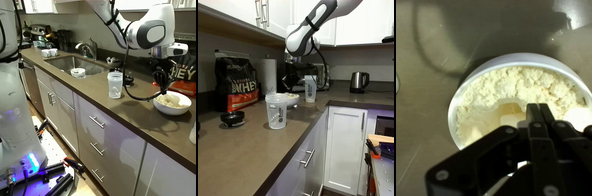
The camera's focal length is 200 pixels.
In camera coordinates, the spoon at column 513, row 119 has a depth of 21.1 cm.
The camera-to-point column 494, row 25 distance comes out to 22.8 cm.
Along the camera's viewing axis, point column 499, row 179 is 11.4 cm out.
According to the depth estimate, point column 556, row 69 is 17.5 cm from the camera.
